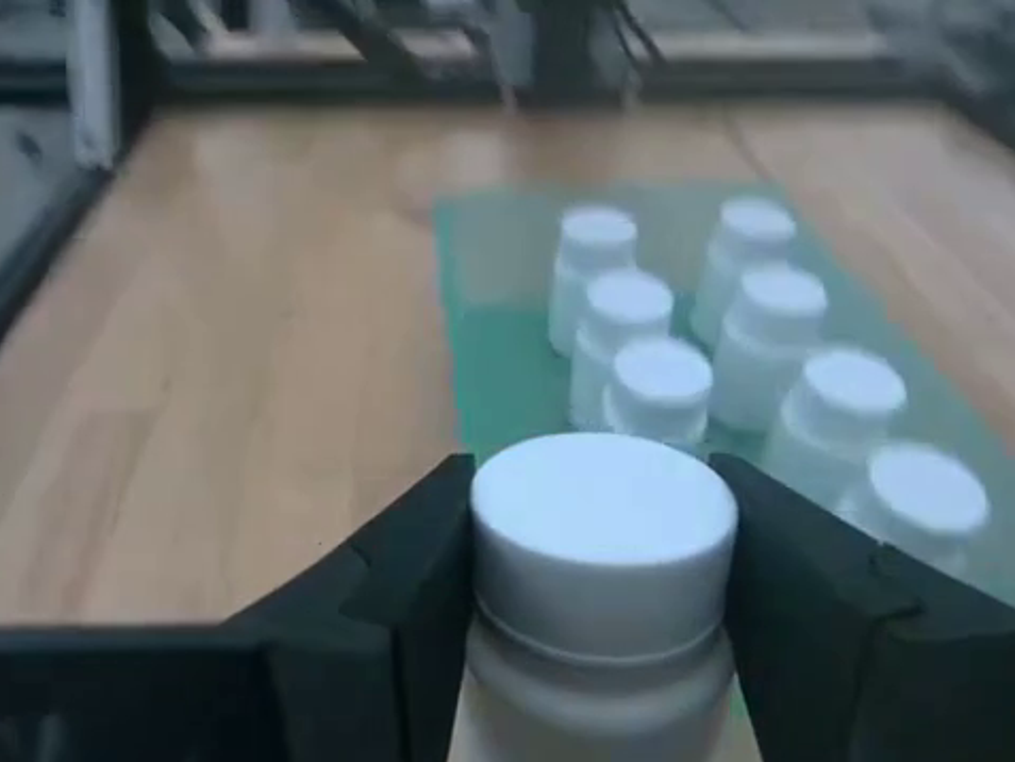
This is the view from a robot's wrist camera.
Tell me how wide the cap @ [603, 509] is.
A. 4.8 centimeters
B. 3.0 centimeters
B

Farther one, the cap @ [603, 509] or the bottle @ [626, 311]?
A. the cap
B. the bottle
B

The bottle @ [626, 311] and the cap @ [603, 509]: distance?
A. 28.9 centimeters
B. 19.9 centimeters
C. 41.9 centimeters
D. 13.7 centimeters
B

